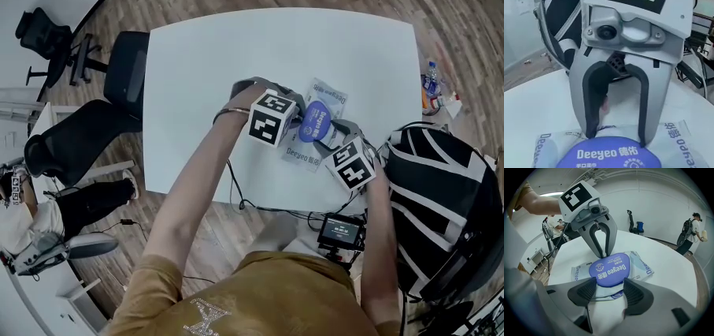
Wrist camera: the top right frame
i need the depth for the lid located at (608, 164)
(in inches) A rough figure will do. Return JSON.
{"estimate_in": 5}
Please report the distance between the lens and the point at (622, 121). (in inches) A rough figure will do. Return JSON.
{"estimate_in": 8}
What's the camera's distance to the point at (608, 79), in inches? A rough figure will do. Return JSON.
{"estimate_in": 7}
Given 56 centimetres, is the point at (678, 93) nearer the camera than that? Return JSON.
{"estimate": true}
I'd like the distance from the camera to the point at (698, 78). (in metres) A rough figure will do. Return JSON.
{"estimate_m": 0.24}
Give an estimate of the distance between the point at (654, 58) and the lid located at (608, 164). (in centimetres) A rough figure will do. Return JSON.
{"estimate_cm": 13}
